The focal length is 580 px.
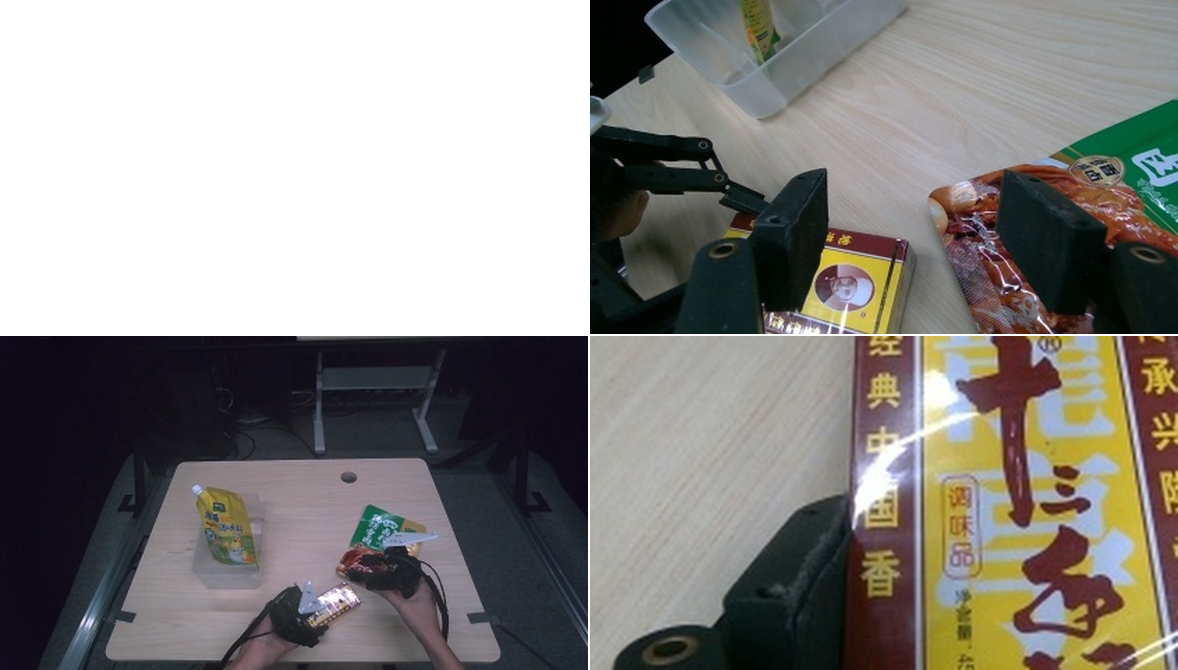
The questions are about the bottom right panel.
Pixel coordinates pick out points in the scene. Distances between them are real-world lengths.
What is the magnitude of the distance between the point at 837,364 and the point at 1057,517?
2.95 inches

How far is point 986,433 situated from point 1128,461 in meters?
0.022

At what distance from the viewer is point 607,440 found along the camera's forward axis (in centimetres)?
14.1

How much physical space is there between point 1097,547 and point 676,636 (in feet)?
0.177

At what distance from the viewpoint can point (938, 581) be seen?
8.0 cm

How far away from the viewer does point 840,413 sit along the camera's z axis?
13.2 cm

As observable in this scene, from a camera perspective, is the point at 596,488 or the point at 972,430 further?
the point at 596,488

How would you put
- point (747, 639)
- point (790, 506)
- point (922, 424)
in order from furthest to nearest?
point (790, 506)
point (922, 424)
point (747, 639)

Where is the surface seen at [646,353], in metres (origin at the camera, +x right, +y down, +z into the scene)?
(-0.055, -0.036, 0.148)

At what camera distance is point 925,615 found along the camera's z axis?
7.9 centimetres

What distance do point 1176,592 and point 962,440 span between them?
0.124ft

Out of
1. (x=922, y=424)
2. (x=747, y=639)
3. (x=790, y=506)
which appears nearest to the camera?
(x=747, y=639)

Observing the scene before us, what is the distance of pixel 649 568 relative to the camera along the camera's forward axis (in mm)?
128

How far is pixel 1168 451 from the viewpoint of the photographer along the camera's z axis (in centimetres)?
8.0

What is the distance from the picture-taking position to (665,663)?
65 millimetres

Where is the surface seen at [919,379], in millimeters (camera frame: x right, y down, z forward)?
(6, -20, 92)

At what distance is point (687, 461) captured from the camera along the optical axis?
135mm

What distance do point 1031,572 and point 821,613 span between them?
28mm

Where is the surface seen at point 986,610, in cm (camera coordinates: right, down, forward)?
(1.4, 1.5, 7.7)

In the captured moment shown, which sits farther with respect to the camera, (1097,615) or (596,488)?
(596,488)

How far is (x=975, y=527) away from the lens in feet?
0.268

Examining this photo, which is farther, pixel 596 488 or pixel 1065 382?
pixel 596 488

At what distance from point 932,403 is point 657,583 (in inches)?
2.82
